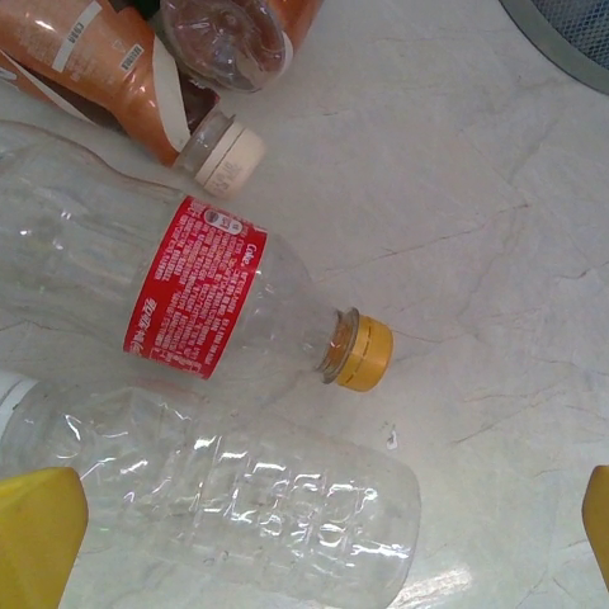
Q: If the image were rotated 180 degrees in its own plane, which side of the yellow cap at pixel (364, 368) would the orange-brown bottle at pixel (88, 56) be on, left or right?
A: right
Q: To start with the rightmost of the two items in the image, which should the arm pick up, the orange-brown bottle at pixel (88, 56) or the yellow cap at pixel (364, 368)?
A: the yellow cap
